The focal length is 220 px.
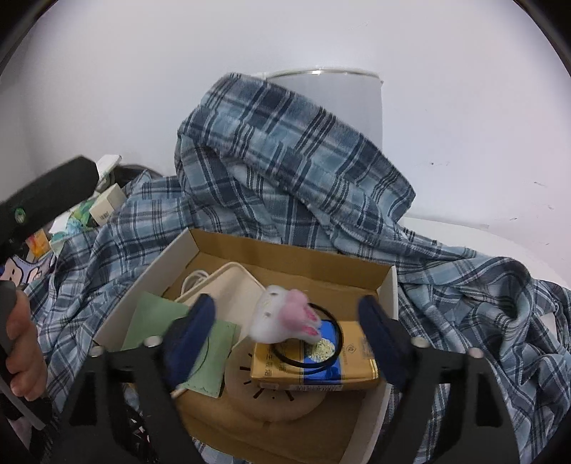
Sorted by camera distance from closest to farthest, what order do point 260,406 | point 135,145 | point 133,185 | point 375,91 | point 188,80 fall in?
1. point 260,406
2. point 375,91
3. point 188,80
4. point 133,185
5. point 135,145

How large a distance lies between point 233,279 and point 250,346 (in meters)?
0.075

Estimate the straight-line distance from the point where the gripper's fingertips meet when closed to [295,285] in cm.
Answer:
9.7

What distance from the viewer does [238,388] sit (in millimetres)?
132

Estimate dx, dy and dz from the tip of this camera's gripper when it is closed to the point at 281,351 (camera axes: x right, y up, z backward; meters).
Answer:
(-0.003, -0.039, -0.003)

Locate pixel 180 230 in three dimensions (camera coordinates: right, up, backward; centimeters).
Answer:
(-15.1, 1.1, -29.2)

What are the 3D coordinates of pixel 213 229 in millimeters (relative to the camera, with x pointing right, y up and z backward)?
(-94, 11, -278)

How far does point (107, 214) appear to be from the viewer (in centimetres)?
30.5

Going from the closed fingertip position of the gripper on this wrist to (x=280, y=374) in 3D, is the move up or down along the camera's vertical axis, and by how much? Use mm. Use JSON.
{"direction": "down", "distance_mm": 49}

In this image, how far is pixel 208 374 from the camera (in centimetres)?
14.4

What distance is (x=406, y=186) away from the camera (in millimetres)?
219

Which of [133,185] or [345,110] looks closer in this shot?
[345,110]

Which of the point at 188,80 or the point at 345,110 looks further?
the point at 188,80

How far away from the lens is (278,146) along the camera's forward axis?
17.8 cm

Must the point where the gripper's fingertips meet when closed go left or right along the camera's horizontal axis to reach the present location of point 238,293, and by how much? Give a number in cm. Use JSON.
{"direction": "left", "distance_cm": 4.6}

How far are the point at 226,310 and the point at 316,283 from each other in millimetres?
96

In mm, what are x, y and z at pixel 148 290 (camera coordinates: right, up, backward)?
(-150, -57, -203)

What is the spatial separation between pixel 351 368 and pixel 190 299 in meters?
0.157

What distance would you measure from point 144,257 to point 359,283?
292 mm

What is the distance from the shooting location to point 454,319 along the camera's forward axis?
0.153 metres

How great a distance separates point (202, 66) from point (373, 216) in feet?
1.200

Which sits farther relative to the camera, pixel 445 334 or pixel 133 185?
pixel 133 185

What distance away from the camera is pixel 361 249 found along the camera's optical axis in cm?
21.0

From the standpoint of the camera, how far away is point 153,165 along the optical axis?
1.447 ft

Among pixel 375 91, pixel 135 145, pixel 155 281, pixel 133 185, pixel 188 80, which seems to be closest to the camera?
pixel 375 91

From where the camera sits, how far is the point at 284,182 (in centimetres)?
19.1

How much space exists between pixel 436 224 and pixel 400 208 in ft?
0.427
